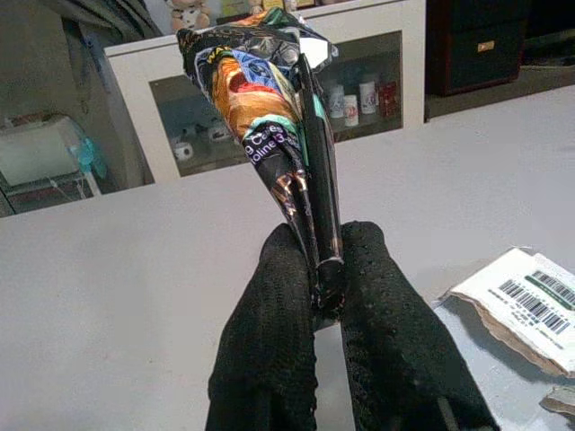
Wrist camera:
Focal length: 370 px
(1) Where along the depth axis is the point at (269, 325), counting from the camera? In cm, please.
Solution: 6.4 cm, roughly.
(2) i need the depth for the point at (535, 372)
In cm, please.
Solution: Looks like 17.7 cm.
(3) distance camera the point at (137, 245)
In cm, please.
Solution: The depth is 36.8 cm.
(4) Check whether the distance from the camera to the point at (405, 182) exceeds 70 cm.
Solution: no
